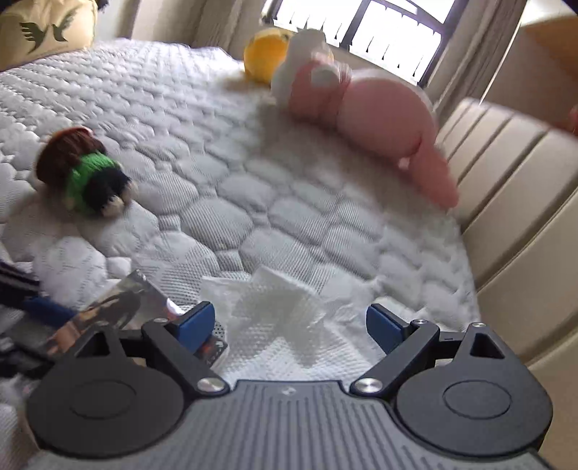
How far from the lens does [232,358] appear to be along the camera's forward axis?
0.551 ft

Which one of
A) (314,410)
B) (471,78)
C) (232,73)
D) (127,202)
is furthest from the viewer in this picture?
(471,78)

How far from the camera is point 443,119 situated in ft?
4.628

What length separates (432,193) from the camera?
0.520 metres

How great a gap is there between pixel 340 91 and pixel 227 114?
0.237 metres

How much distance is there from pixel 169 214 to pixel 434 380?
0.251 metres

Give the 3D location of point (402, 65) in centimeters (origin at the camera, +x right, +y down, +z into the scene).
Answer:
(82.7, -129.0, 151.0)

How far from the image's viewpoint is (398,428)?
4.2 cm

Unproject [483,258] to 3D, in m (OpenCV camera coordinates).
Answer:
(0.343, 0.026, 0.383)

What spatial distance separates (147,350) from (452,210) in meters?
0.657

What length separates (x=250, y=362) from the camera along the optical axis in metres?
0.171

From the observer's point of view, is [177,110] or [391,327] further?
[177,110]

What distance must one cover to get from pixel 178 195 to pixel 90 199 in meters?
0.097

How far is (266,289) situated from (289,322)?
3.3cm

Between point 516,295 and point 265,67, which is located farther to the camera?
point 265,67

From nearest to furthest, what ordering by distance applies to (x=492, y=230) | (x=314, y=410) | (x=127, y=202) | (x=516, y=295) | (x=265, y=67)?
1. (x=314, y=410)
2. (x=127, y=202)
3. (x=516, y=295)
4. (x=492, y=230)
5. (x=265, y=67)

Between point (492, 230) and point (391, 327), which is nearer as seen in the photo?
point (391, 327)

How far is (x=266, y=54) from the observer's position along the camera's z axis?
661 millimetres

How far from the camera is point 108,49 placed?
0.770 m

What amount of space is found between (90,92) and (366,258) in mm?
636

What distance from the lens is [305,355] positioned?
18.7 centimetres

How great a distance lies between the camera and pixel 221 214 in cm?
26.8

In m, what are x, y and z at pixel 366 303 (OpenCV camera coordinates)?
(0.076, 0.058, 0.250)
